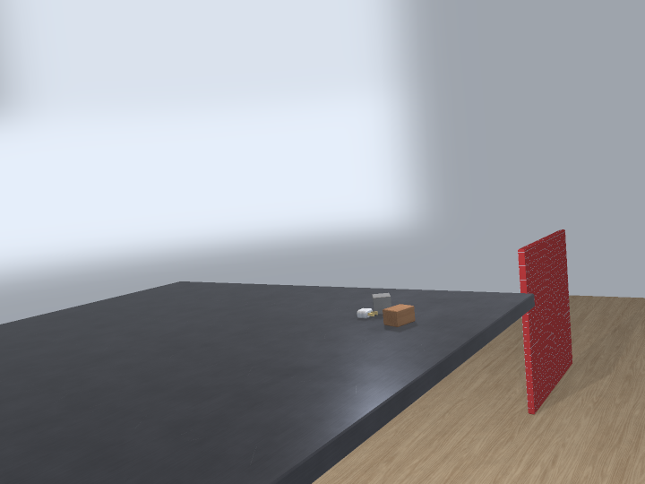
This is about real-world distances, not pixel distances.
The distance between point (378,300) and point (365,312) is 4.4 centimetres.
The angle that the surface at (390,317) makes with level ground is 90 degrees.
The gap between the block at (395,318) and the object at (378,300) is 5.6 centimetres.
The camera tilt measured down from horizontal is 5 degrees.
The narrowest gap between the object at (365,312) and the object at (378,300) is 0.6 centimetres.
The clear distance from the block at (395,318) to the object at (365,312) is 5.1 centimetres.
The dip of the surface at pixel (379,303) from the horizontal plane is 90 degrees.
